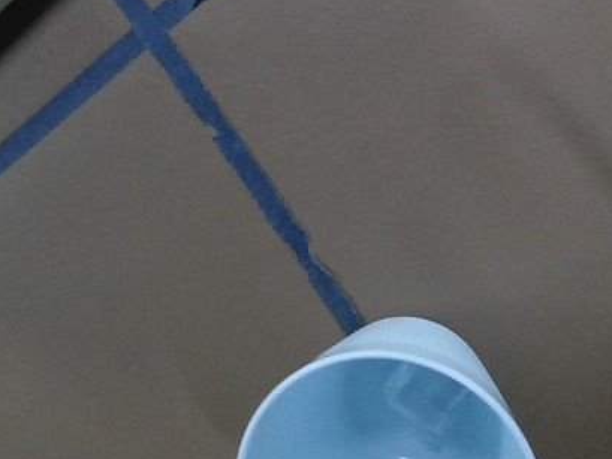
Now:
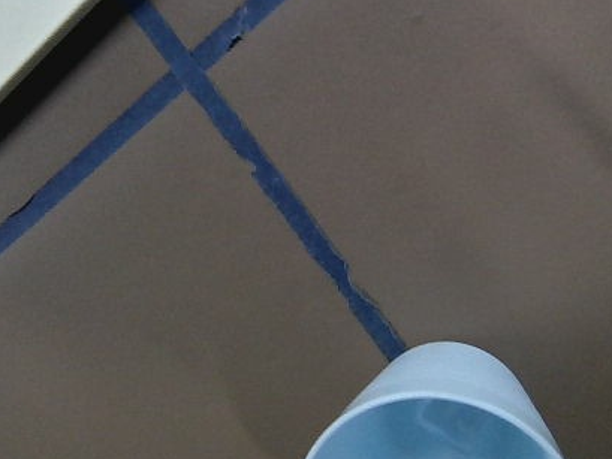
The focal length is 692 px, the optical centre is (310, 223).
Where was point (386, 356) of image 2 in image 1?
[345, 331]
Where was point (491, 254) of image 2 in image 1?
[455, 228]
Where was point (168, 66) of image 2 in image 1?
[130, 24]
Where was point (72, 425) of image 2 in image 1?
[19, 398]
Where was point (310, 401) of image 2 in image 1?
[266, 377]
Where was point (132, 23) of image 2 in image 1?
out of view
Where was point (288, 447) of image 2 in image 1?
[241, 425]
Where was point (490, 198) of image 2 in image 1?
[456, 169]
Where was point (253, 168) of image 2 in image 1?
[214, 133]
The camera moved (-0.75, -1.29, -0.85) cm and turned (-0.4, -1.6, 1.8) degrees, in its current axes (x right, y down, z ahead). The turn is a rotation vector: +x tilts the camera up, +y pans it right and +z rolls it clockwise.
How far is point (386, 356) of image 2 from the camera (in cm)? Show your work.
In image 1: (345, 331)
Lens distortion: small
Without the rotation = (345, 331) rotated by (0.4, 1.6, -1.8) degrees = (368, 325)
Disparity in y = 325 − 356 = -31 px
Pixels from centre = 325 − 223 = 102 px
Depth = (focal length × move down − pixels from centre × move ahead) ÷ disparity = (692 × (-1.29) − 102 × (-0.85)) ÷ (-31) = (-892.68 − (-86.7)) ÷ (-31) = -805.98 ÷ (-31) = 26.0 cm
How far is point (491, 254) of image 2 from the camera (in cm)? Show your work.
In image 1: (455, 228)
Lens distortion: small
Without the rotation = (455, 228) rotated by (0.4, 1.6, -1.8) degrees = (475, 218)
Disparity in y = 218 − 254 = -36 px
Pixels from centre = 218 − 223 = -5 px
Depth = (focal length × move down − pixels from centre × move ahead) ÷ disparity = (692 × (-1.29) − (-5) × (-0.85)) ÷ (-36) = (-892.68 − 4.25) ÷ (-36) = -896.93 ÷ (-36) = 24.9 cm
